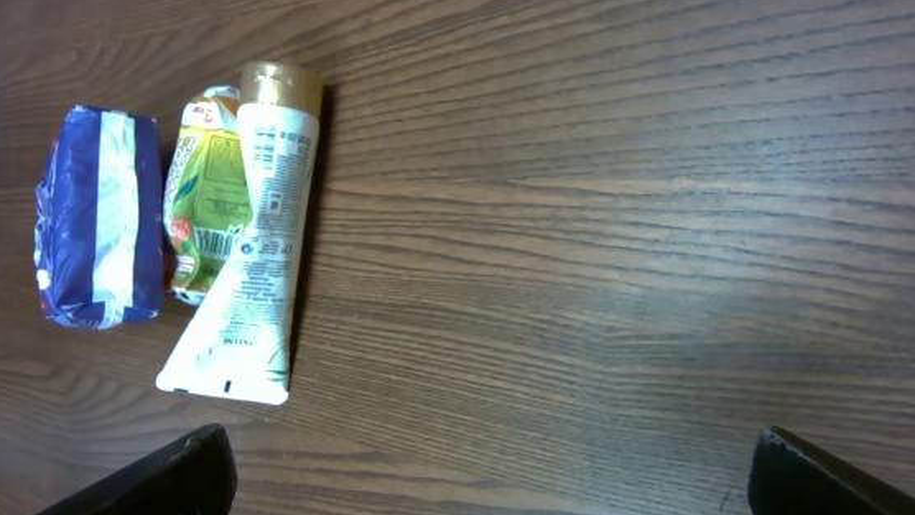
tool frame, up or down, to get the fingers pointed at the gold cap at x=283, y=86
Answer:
up
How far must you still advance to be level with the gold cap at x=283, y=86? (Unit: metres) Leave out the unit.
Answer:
0.251
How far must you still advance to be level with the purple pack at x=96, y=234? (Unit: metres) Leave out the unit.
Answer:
0.221
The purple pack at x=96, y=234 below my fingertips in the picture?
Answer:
no
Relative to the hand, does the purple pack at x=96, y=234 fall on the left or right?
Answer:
left
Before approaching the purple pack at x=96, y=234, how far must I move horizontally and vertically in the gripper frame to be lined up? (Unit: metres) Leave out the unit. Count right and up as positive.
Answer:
[-0.237, -0.047]
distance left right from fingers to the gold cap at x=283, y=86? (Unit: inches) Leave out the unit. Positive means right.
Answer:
-4.8
